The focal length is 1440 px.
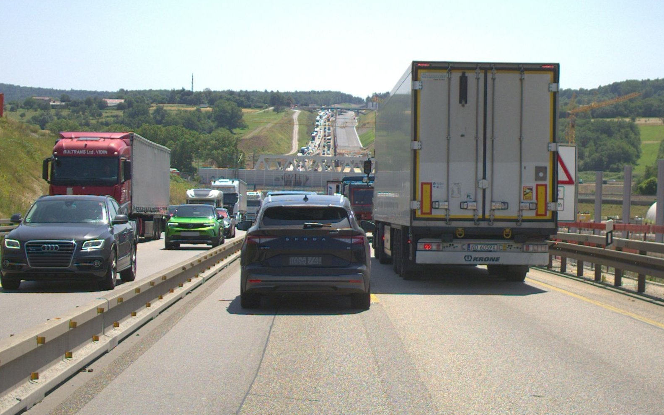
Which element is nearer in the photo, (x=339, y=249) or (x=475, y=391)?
(x=475, y=391)

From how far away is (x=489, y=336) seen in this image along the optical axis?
16.2m

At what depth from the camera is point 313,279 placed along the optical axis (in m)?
18.8

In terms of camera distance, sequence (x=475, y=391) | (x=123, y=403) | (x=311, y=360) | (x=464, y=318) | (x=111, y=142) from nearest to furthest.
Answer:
(x=123, y=403), (x=475, y=391), (x=311, y=360), (x=464, y=318), (x=111, y=142)

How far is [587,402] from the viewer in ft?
36.4

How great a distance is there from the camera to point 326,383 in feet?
39.1

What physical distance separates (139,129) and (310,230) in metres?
33.5

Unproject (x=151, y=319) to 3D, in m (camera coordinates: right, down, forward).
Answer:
(-2.10, 1.29, 16.67)

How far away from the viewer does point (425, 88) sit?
81.2ft

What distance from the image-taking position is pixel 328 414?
10.3 metres

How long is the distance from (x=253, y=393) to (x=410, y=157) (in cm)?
1860

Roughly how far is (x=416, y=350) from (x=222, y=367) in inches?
99.0

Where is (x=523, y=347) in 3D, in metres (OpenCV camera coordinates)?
(2.01, 1.46, 15.05)

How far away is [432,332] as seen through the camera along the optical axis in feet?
54.4

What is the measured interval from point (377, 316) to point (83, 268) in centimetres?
753

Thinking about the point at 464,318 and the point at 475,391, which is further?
the point at 464,318

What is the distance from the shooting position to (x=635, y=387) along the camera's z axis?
468 inches

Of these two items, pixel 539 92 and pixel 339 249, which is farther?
pixel 539 92

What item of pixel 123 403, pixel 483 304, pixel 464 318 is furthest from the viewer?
pixel 483 304

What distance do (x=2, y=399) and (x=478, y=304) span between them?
1257cm

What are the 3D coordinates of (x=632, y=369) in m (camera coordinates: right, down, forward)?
(2.75, 1.47, 13.12)

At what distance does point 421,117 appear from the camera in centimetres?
2580

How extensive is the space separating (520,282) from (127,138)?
25199 mm
